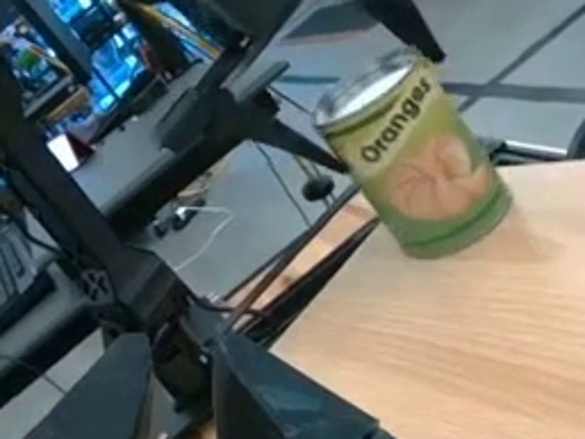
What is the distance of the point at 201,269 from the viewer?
123.99 inches

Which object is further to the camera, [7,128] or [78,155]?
[78,155]

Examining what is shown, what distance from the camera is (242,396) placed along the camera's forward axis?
8.9 centimetres

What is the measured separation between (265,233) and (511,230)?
2696 millimetres

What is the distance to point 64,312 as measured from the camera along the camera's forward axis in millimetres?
999

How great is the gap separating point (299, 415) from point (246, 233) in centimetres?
313.7

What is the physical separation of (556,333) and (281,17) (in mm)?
198

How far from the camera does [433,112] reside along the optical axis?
425 mm

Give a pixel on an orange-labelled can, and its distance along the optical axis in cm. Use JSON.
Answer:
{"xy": [426, 162], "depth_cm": 43.3}

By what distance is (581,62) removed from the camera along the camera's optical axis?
9.374ft

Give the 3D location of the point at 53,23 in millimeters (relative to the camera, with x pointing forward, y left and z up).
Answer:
(994, 335, 277)

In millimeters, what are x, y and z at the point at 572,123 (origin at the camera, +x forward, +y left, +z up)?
(2555, -842, 297)

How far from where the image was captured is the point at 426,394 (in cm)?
35.7

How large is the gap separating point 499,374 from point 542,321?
32mm

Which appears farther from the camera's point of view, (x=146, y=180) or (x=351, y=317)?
(x=146, y=180)

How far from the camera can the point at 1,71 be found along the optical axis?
0.58m

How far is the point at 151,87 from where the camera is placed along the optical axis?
1421 millimetres

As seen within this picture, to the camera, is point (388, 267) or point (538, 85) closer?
point (388, 267)
